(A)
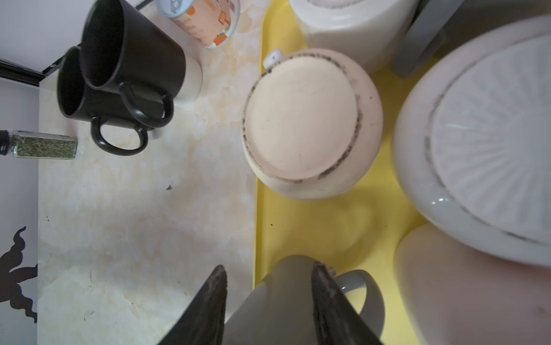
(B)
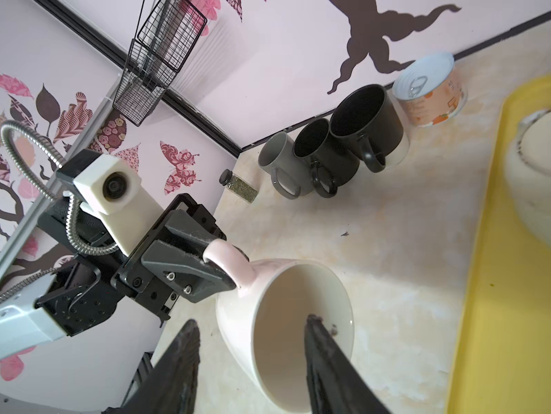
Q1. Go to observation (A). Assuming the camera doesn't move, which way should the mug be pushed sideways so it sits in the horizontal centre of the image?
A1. Right.

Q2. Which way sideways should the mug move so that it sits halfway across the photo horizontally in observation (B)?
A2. Left.

